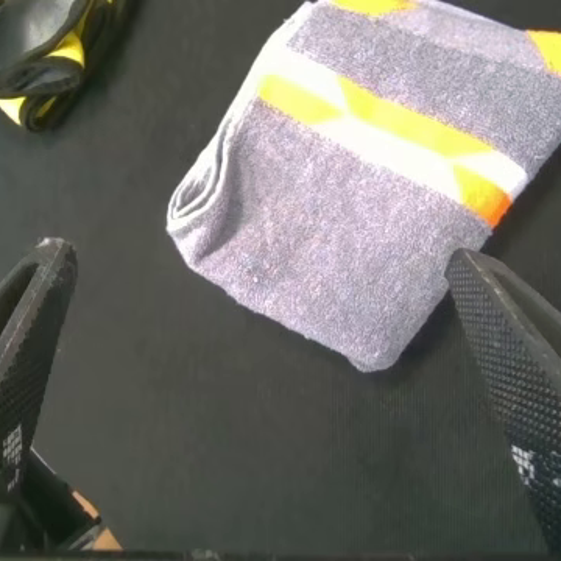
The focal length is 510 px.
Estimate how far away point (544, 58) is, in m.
0.259
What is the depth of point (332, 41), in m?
0.286
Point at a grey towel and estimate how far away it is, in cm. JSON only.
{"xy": [407, 108], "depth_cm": 27.3}
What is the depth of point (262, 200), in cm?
29.6
